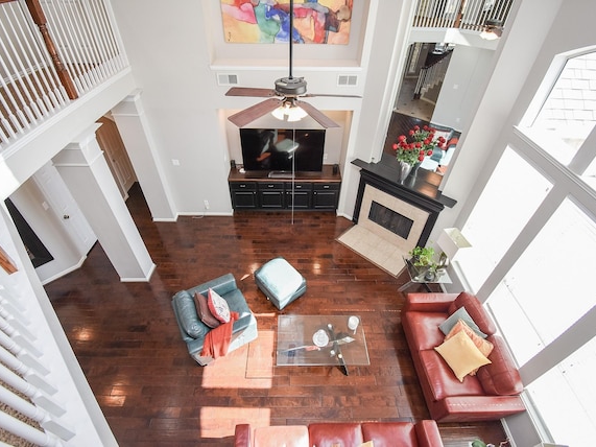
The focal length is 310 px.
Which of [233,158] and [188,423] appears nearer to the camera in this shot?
[188,423]

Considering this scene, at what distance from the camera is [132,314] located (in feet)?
15.3

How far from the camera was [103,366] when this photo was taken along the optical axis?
4.05 meters

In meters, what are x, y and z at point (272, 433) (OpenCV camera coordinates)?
(-0.25, 2.10, 3.08)

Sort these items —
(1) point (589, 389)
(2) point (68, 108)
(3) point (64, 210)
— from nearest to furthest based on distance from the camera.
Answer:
(1) point (589, 389) → (2) point (68, 108) → (3) point (64, 210)

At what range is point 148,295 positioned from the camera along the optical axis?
16.3ft

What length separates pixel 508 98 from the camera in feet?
12.1

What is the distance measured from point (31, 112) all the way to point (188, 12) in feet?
8.14

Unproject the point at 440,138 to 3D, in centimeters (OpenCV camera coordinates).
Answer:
(217, -130, 473)

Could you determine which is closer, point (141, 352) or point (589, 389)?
point (589, 389)

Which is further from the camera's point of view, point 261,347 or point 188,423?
point 261,347

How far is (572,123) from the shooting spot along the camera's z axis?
309 centimetres

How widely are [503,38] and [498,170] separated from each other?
149 cm

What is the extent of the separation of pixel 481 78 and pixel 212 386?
8.70m

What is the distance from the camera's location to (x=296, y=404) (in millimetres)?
3760

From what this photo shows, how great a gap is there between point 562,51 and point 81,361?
21.5 feet

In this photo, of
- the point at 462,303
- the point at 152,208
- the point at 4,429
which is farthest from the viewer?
the point at 152,208

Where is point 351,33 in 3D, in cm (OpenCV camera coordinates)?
(83, -298, 487)

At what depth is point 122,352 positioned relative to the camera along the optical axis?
420cm

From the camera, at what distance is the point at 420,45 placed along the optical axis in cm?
951

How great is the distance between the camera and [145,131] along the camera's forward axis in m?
5.17

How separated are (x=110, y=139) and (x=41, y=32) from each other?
3719mm

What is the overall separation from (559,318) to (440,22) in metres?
6.14
